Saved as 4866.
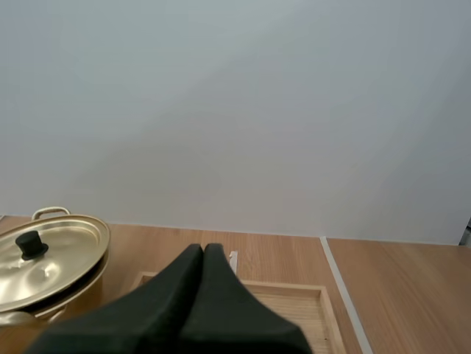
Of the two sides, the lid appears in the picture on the left.
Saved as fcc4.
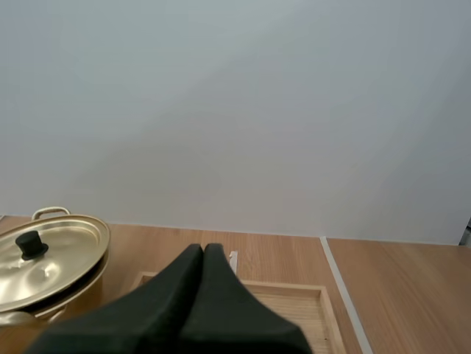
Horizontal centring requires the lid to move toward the right.
